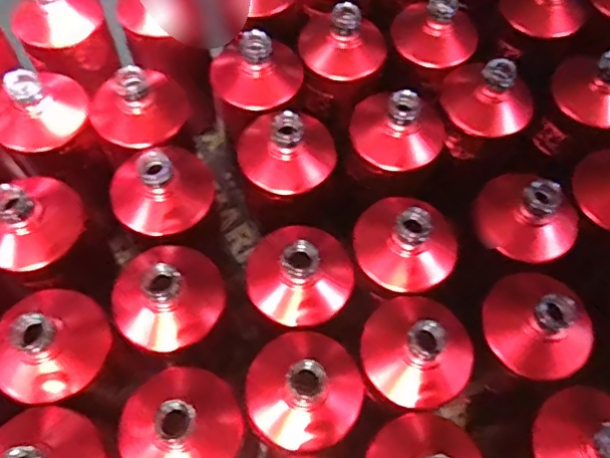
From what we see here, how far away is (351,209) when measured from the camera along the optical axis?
1.972 ft

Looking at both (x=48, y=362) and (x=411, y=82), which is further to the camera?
(x=411, y=82)

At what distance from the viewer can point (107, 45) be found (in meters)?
0.554

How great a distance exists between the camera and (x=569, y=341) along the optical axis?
416mm

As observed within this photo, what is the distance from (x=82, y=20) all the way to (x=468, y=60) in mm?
368

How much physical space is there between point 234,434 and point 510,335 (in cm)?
21.0

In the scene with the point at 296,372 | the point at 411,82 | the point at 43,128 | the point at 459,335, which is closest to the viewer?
the point at 296,372

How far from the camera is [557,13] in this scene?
1.769ft

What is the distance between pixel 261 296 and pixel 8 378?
0.600 ft

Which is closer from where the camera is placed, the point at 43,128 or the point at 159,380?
the point at 159,380

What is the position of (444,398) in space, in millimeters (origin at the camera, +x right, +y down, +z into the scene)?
(100, 120, 401)

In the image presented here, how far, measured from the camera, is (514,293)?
43.8 centimetres

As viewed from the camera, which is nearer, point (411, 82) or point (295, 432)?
point (295, 432)

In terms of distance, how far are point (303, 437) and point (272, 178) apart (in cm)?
20.4

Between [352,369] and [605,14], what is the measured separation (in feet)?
1.438

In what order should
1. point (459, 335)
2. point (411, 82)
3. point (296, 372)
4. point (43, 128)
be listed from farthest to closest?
point (411, 82) → point (43, 128) → point (459, 335) → point (296, 372)

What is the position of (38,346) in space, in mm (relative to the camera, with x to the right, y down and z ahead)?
(-177, 78, 373)

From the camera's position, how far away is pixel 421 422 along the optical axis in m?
0.398

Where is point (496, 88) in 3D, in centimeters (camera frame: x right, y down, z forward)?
(16.3, -11.9, 47.8)

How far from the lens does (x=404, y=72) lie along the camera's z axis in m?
0.541

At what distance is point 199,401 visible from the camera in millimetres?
396

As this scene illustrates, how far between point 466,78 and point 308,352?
0.290 meters

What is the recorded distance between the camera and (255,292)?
43.0 centimetres
